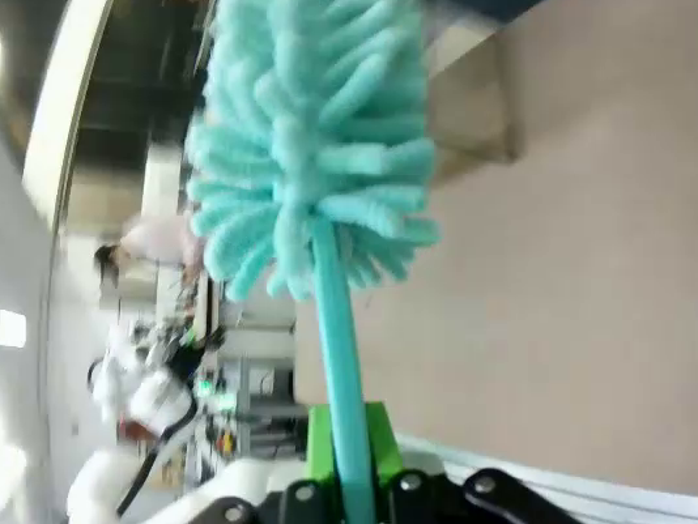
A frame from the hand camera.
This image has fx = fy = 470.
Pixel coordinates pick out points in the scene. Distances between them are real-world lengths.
dist point (128,154) to point (558,169)	623 cm
Euclidean point (607,0)–point (553,263)	33 cm
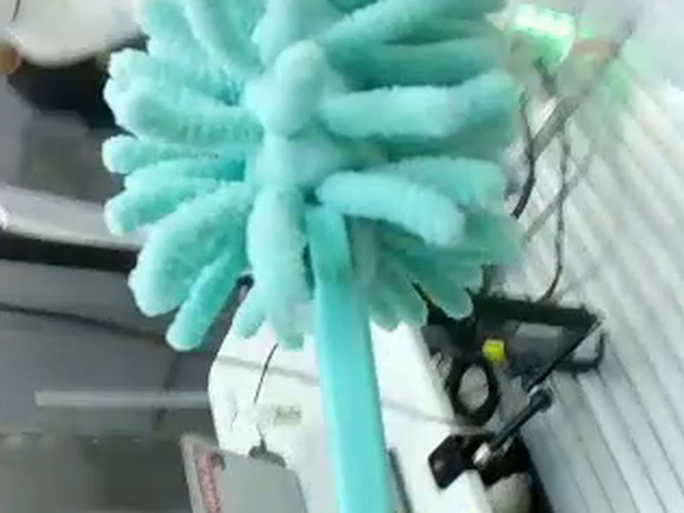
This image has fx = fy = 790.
dist point (74,448) to point (420,22)	266 cm
Euclidean point (667,96)–point (242,205)	72 cm
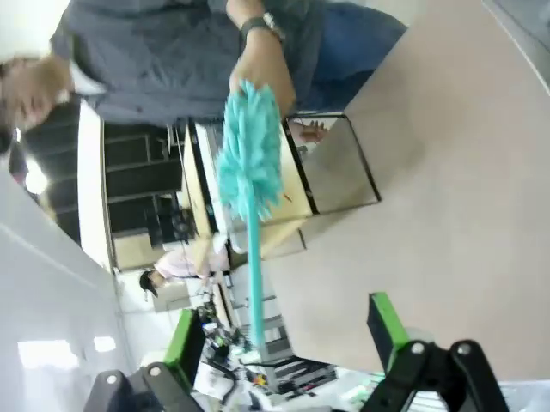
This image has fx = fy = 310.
dist point (331,315) to point (530,322)	61 cm
Euclidean point (100,300)–point (455,182)	518 cm
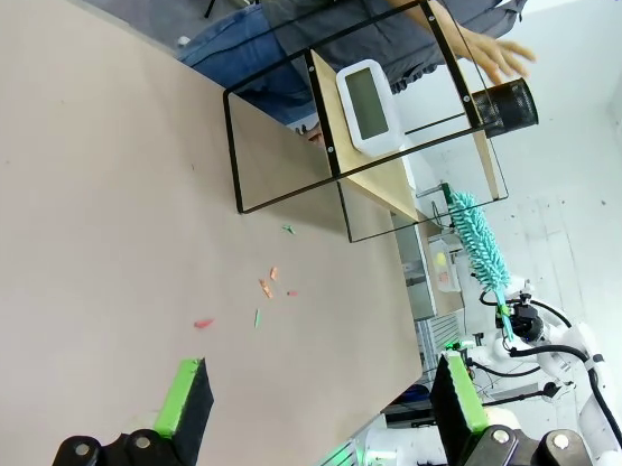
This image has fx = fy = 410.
dist point (609,27) to point (55,367)	301 cm
Euclidean point (421,236)–point (361,117)	174 cm
